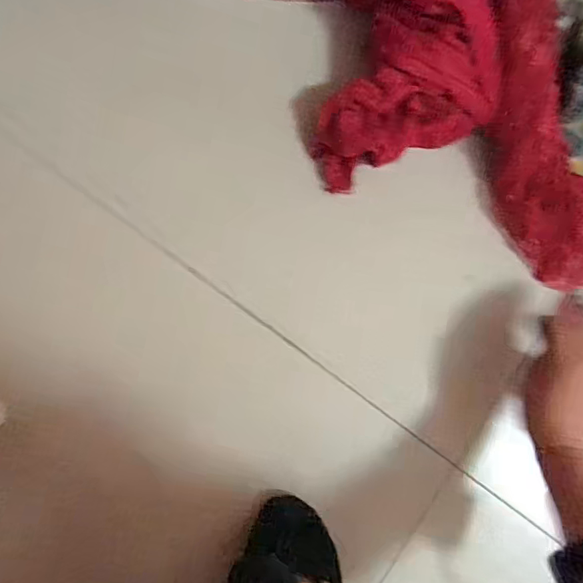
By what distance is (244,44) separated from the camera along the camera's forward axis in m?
0.609

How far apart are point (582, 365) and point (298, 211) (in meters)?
0.362

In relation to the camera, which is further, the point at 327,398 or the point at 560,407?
the point at 327,398

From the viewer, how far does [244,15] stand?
60.3cm

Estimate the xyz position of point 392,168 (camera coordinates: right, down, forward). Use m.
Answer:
(0.125, -0.150, 0.604)

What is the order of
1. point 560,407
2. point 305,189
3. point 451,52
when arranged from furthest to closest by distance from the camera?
1. point 305,189
2. point 451,52
3. point 560,407

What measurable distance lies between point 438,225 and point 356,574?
15.67 inches

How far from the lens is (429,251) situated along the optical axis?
59.1cm

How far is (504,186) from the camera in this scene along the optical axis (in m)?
0.558

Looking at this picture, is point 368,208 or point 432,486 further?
point 368,208

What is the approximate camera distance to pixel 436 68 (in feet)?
1.672

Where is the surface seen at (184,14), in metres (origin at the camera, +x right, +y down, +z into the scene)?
(-0.130, -0.341, 0.620)

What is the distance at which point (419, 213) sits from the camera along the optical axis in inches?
23.47

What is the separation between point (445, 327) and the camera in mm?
572

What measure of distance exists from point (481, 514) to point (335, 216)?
374 millimetres

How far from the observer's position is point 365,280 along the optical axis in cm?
62.2

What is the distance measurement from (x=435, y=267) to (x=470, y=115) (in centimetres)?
17.4

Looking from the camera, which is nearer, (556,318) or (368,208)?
(556,318)

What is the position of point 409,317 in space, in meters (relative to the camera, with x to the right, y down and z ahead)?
(0.143, 0.031, 0.595)

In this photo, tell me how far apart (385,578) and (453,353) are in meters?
0.250

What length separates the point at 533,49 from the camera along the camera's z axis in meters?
0.499

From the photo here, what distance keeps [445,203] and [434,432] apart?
0.865 feet

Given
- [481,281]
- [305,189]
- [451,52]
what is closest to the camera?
[451,52]
